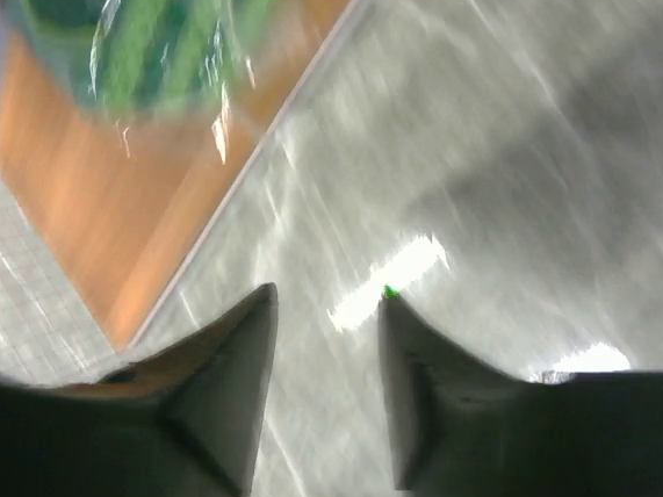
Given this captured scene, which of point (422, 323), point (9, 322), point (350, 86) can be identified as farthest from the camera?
point (9, 322)

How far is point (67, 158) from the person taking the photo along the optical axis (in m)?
0.29

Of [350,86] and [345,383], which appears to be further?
[345,383]

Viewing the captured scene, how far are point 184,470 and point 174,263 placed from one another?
204 millimetres

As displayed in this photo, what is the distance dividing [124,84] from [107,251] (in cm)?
16.3

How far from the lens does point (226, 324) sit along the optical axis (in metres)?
0.11

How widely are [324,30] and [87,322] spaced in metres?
0.30

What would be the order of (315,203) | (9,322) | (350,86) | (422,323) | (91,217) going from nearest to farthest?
(422,323) → (350,86) → (315,203) → (91,217) → (9,322)

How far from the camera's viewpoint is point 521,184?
0.515 ft

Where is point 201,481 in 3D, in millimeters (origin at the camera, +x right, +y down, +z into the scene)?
(-21, 37, 73)

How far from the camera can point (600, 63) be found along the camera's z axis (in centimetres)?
13.6

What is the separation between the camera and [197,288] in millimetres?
269

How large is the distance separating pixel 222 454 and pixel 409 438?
0.03 meters

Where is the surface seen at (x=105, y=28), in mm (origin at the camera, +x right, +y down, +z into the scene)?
(-69, -67, 139)

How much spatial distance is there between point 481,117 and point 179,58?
10.6 centimetres

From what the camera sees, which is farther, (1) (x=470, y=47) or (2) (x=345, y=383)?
(2) (x=345, y=383)

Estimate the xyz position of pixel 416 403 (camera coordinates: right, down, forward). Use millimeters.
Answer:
(13, 23, 68)

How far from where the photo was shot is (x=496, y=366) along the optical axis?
180mm

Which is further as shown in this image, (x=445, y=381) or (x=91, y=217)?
(x=91, y=217)

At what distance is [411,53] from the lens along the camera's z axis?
0.17 metres

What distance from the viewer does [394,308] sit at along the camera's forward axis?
0.394 feet

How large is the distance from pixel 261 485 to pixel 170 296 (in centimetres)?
13.1

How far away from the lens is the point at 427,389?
0.222ft
